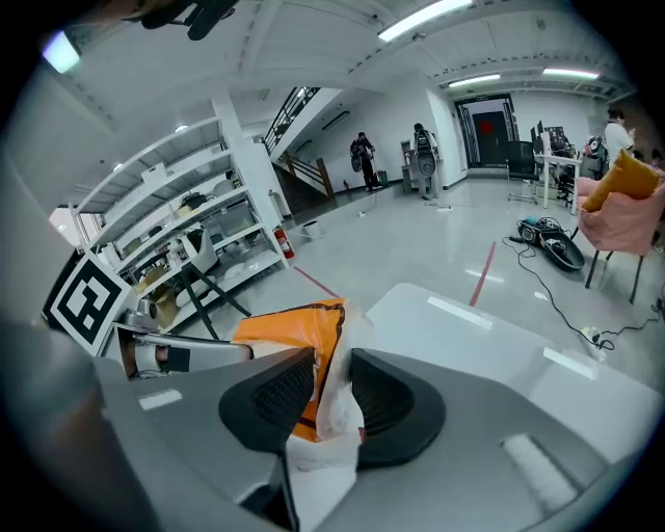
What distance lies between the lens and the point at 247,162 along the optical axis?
1.530 m

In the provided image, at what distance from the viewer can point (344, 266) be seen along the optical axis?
1411mm

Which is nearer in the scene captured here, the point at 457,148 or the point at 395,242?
the point at 395,242

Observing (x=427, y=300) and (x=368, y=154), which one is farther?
(x=368, y=154)

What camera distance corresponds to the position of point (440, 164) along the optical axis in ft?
8.659

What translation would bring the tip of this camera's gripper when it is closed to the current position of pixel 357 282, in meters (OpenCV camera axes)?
(0.194, 0.039, 1.049)

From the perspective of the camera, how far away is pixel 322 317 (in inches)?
4.54

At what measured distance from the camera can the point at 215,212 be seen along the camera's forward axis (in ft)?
5.655

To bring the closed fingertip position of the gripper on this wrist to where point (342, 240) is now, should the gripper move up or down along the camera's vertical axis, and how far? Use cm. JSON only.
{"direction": "up", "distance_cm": 42.8}

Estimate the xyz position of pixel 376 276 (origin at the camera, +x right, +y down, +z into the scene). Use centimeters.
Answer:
(32.4, 5.3, 113.6)

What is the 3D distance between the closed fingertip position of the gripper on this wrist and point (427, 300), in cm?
28.7

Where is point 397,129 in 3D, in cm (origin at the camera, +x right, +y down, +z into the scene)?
(152.1, -330.6, 281.1)

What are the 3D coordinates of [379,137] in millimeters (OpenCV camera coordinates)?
(1205, -3391, 3244)

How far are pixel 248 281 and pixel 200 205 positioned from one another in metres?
1.059

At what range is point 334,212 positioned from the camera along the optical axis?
2.576 metres

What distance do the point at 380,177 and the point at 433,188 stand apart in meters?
1.728

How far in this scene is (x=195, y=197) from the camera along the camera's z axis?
4.177ft

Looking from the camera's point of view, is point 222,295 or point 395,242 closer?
point 222,295

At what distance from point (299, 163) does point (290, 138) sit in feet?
3.359

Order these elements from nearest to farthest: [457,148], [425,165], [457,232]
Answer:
[457,232], [425,165], [457,148]

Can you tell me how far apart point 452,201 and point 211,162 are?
3286 mm

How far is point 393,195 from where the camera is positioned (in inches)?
128.51

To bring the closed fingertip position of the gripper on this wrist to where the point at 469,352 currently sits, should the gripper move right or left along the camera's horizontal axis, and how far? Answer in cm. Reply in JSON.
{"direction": "right", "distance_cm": 22.3}

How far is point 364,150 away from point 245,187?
10.274 feet

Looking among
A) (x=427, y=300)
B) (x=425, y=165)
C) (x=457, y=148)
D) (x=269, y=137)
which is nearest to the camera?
(x=427, y=300)

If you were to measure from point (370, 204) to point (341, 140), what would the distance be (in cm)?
290.1

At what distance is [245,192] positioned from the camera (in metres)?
1.535
